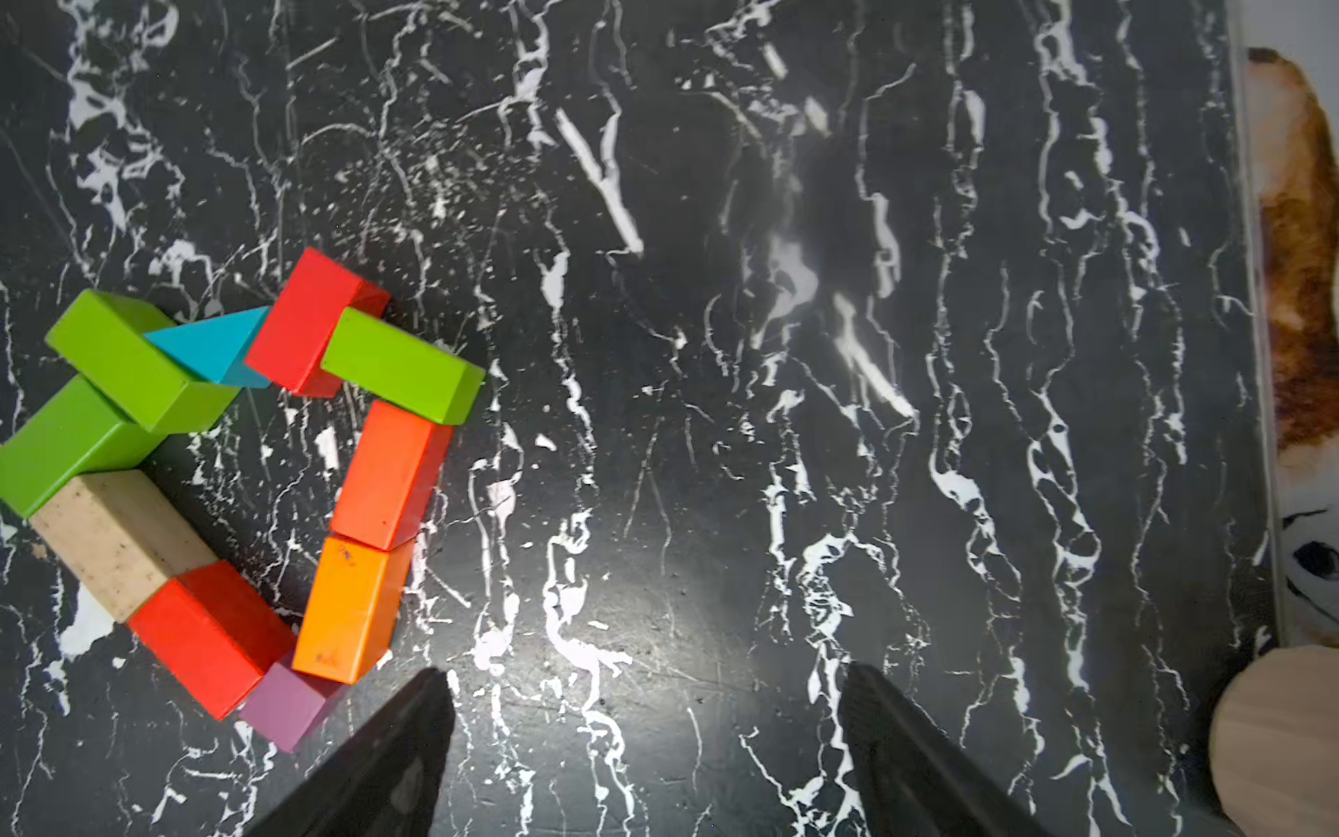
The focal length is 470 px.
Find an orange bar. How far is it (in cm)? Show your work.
Pixel: (351, 609)
Edge pixels: (333, 680), (369, 547)
Size in pixels = √((369 − 333)² + (680 − 547)²) = 138 px
Real size ≈ 6.0 cm
Distance from the camera = focal length × real size ÷ size in pixels = 470 × 6.0 ÷ 138 = 20.4 cm
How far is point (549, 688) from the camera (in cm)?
24.8
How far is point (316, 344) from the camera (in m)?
0.216
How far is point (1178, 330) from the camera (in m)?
0.260
